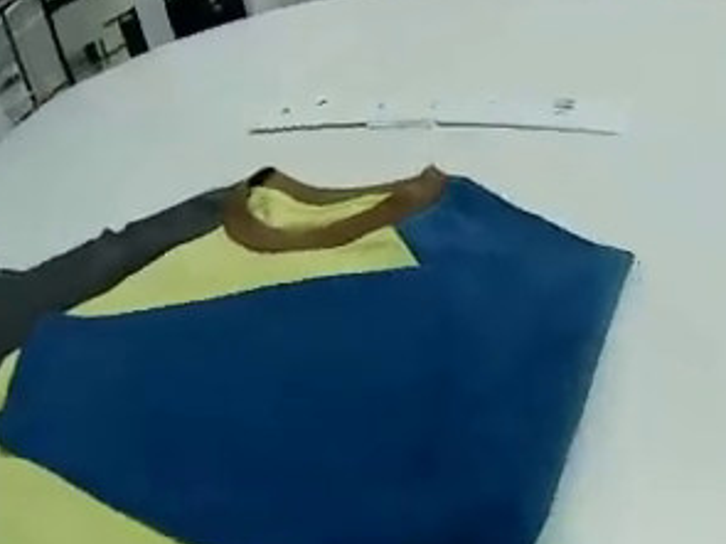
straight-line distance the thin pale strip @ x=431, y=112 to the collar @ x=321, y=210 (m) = 0.130
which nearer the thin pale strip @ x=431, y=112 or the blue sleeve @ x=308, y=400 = blue sleeve
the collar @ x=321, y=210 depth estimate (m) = 0.279
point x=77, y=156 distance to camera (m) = 0.622
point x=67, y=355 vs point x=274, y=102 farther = point x=274, y=102
